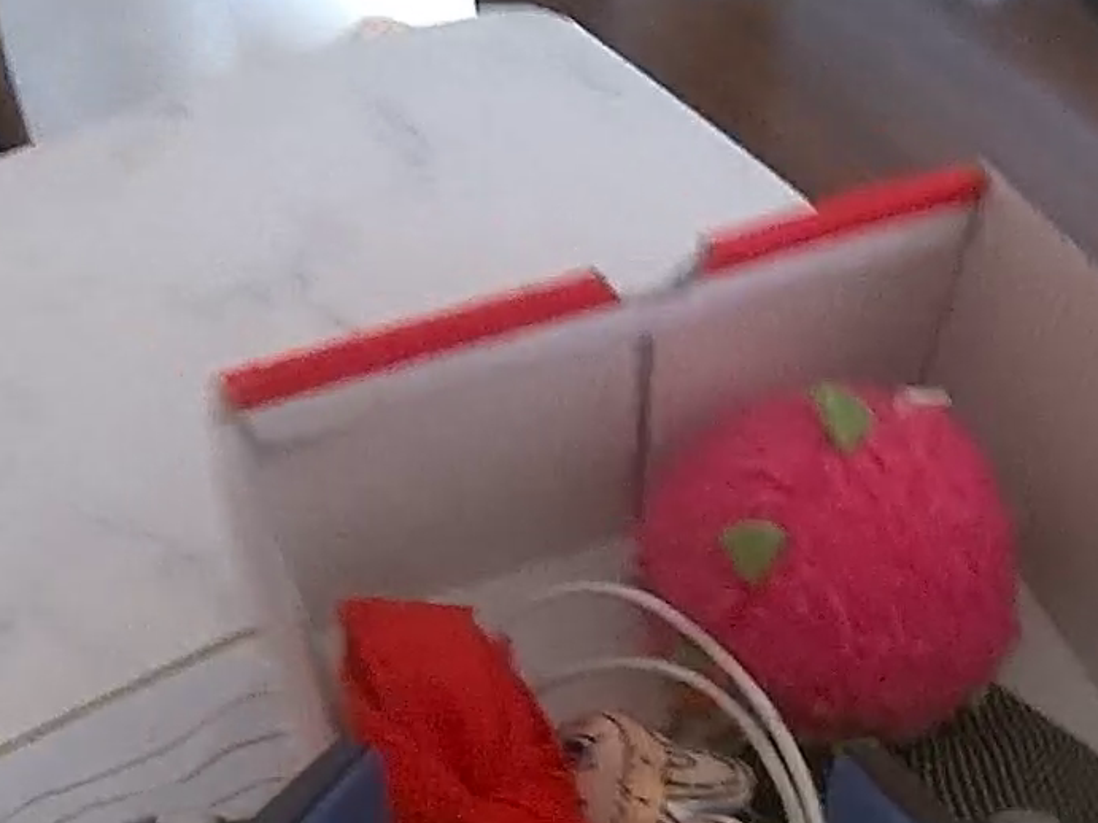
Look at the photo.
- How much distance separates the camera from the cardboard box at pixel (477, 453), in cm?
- 27.8 cm or so.
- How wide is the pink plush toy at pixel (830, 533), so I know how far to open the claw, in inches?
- Approximately 2.9 in.
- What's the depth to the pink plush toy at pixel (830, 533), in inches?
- It's about 9.7 in away.
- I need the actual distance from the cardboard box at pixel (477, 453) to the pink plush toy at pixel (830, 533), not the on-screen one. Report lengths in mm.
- About 86 mm.
